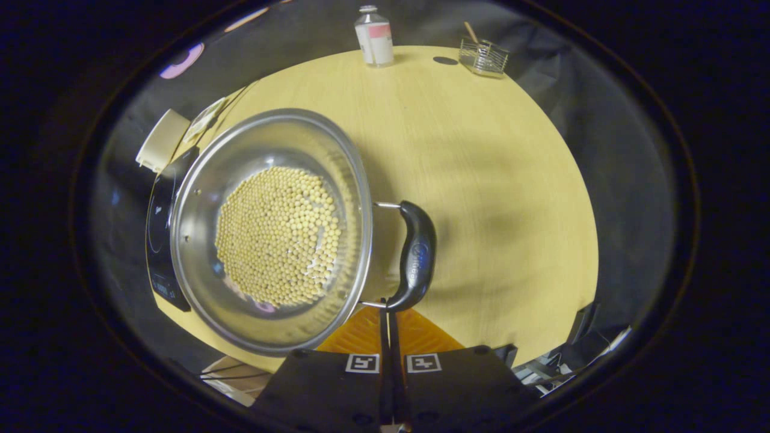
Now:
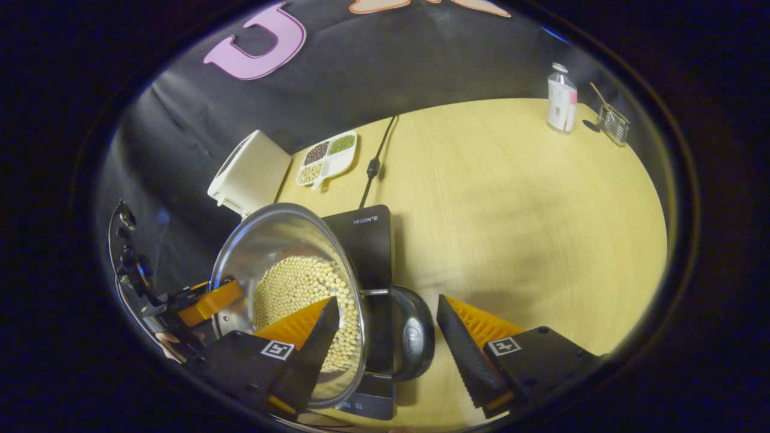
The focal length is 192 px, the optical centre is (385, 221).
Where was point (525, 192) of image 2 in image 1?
[489, 120]
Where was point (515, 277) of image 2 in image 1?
[489, 177]
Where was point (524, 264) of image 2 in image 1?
[495, 168]
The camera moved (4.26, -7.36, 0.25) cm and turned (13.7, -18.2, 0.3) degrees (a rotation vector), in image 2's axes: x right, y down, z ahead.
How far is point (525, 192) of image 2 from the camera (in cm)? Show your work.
Same point in image 1: (489, 120)
Lens distortion: too large to triangulate
Depth ≈ 17.5 cm
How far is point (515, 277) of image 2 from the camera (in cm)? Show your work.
Same point in image 1: (489, 177)
Lens distortion: too large to triangulate
Depth ≈ 14.3 cm
